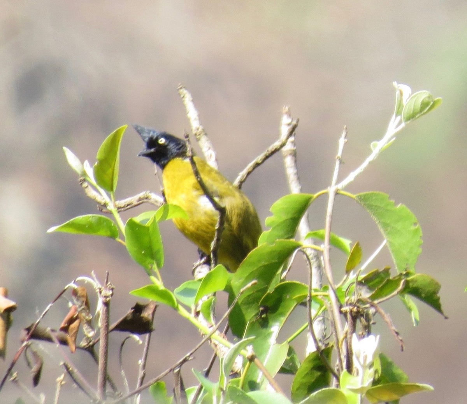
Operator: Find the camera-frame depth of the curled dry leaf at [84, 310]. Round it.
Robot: About 62 cm.
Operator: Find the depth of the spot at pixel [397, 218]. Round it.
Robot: About 67 cm.
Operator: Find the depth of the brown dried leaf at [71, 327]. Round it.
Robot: About 62 cm.
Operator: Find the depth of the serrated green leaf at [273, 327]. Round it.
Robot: About 65 cm.
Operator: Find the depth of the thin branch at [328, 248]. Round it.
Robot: About 60 cm.
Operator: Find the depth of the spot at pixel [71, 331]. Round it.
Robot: About 62 cm.
